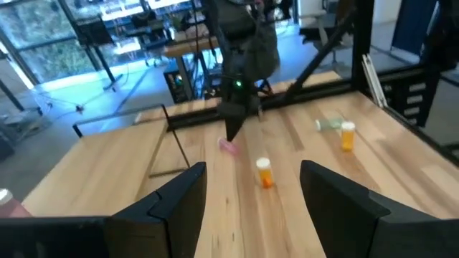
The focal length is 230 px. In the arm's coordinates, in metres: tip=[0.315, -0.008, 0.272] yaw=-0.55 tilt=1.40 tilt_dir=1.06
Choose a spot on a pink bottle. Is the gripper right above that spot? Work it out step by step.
Pink bottle: pixel (13, 210)
Spot straight below the gripper: below the picture
Gap right in the picture ~ -0.299 m
Gap up in the picture ~ 0.107 m
Picture right, in the arm's axes = (cos(yaw), sin(yaw)) = (cos(-0.55), sin(-0.55)) = (0.853, -0.523)
Picture up, in the arm's axes = (-sin(yaw), cos(yaw)) = (0.523, 0.853)
Move = gap right * picture right + gap up * picture up = -0.299 * (0.853, -0.523) + 0.107 * (0.523, 0.853) = (-0.199, 0.248) m
Target = tip + move = (0.315, -0.008) + (-0.199, 0.248) = (0.116, 0.240) m
Length of the move = sqrt((-0.199)**2 + 0.248**2) = 0.318 m
Lined up (within 0.02 m)? 0.318 >= 0.02, so no
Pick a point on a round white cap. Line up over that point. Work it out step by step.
Round white cap: pixel (348, 125)
Spot straight below the gripper: below the picture
Gap right in the picture ~ 0.195 m
Gap up in the picture ~ 0.341 m
Picture right, in the arm's axes = (cos(yaw), sin(yaw)) = (cos(-0.55), sin(-0.55)) = (0.853, -0.523)
Picture up, in the arm's axes = (-sin(yaw), cos(yaw)) = (0.523, 0.853)
Move = gap right * picture right + gap up * picture up = 0.195 * (0.853, -0.523) + 0.341 * (0.523, 0.853) = (0.345, 0.189) m
Target = tip + move = (0.315, -0.008) + (0.345, 0.189) = (0.660, 0.181) m
Length of the move = sqrt(0.345**2 + 0.189**2) = 0.393 m
Lined up to begin with (within 0.02 m)? 0.393 >= 0.02, so no
